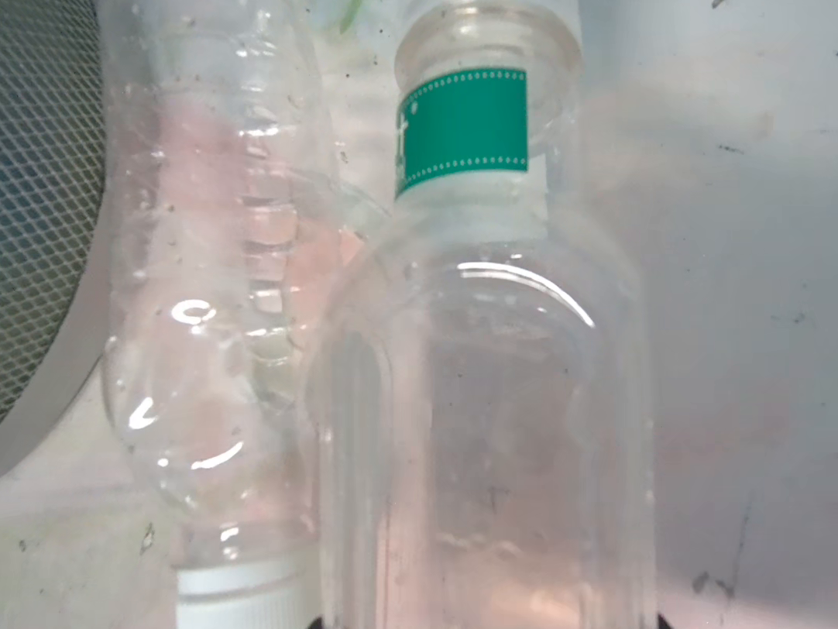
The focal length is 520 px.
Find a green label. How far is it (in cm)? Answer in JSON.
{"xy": [464, 117], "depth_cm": 9.7}
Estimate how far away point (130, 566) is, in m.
0.160
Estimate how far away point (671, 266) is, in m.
0.139
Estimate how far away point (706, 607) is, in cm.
12.8
